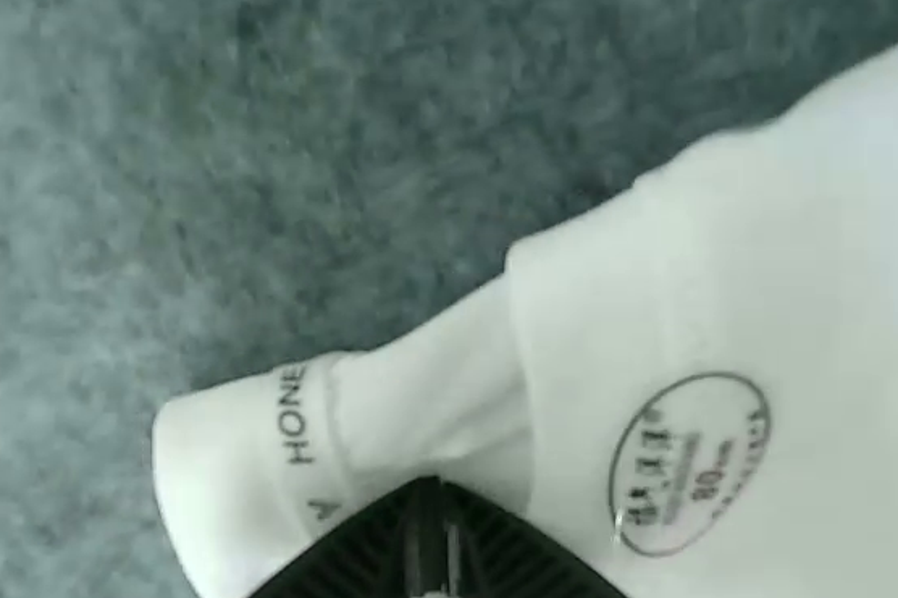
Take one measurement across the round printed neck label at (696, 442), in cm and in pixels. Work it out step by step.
Physical size ~ 3.2 cm
Edges: (622, 542), (744, 379)
Apparent size = sqrt((744 - 622)**2 + (542 - 379)**2) = 204 px
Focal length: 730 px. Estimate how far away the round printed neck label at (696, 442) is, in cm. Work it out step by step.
Distance = focal length * physical size / apparent size = 730 * 3.2 / 204 = 11.5 cm
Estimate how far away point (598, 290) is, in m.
0.10
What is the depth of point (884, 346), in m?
0.10
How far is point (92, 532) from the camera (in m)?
0.12
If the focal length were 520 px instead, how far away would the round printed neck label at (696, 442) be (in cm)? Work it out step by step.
Distance = focal length * physical size / apparent size = 520 * 3.2 / 204 = 8.2 cm
